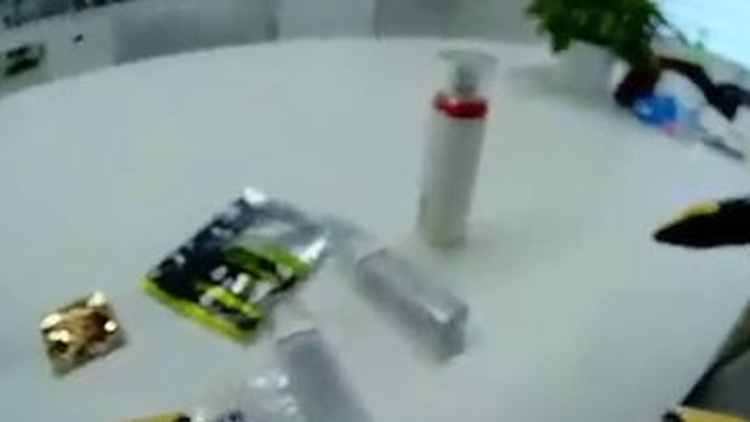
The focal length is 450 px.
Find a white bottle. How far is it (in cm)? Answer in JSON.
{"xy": [456, 128], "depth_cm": 33.5}
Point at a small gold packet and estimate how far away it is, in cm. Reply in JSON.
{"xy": [84, 331], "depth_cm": 25.1}
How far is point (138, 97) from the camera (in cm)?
66.7
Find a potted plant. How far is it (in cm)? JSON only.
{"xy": [600, 3], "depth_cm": 87.3}
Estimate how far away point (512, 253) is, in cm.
39.9
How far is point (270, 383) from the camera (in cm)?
25.1
